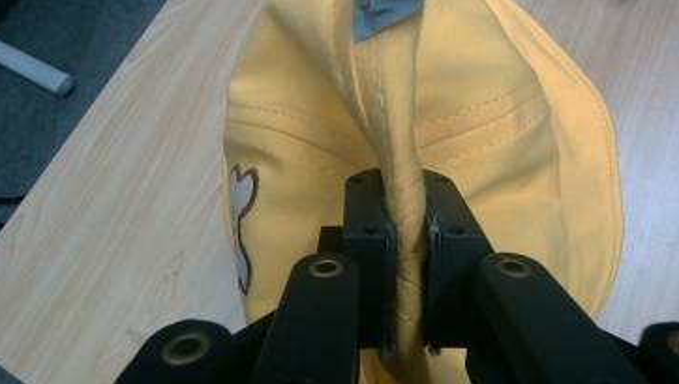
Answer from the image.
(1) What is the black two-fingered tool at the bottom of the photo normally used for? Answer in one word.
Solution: Gripping
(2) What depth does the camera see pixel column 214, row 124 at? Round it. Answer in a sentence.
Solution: The depth is 17 inches.
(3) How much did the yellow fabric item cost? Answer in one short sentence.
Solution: The photo can't show what it cost.
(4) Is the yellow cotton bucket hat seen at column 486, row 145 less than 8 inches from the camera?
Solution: Yes.
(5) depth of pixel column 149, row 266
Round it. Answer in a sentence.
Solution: That's 15 inches.
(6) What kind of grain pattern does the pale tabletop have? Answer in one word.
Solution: Wood
